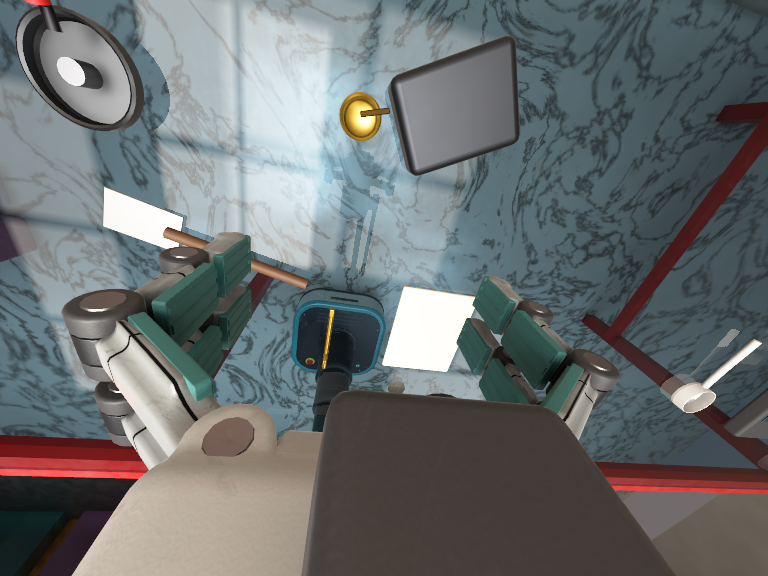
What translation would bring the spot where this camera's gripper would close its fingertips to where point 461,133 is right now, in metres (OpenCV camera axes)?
(0.094, -0.173, 0.148)

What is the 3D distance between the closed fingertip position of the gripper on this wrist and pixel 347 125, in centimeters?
22.1

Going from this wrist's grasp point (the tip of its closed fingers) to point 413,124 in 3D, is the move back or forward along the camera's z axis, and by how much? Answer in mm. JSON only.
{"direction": "forward", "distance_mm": 141}

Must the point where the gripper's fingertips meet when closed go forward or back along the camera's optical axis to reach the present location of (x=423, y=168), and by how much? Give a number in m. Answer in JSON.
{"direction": "forward", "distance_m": 0.163}

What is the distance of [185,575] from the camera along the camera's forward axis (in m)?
0.03

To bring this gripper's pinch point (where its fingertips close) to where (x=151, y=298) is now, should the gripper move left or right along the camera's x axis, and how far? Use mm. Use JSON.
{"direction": "left", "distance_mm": 59}

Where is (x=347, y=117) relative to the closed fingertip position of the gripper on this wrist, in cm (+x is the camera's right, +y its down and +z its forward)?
(-2.8, -18.0, 13.1)

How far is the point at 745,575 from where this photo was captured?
9.740ft

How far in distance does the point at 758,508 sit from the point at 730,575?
87.4 cm

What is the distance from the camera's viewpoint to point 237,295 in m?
0.13

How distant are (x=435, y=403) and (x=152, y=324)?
0.07 m

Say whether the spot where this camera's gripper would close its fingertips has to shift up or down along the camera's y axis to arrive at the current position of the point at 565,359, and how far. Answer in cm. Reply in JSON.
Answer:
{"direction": "down", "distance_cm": 2.2}

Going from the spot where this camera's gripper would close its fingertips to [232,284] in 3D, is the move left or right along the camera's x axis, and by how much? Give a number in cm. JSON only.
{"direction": "left", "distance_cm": 5.5}

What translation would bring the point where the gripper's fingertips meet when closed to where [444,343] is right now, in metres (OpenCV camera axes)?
(0.118, 0.096, 0.343)

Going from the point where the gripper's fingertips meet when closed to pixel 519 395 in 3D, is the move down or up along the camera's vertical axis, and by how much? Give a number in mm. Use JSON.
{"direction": "down", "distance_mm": 40}

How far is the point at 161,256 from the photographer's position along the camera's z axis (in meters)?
0.09

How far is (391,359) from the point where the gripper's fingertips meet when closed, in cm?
37.4

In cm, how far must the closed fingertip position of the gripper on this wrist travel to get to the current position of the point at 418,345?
36.2

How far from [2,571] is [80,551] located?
1.325 ft

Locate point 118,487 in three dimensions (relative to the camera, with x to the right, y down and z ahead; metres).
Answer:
(-2.068, 1.554, 2.124)
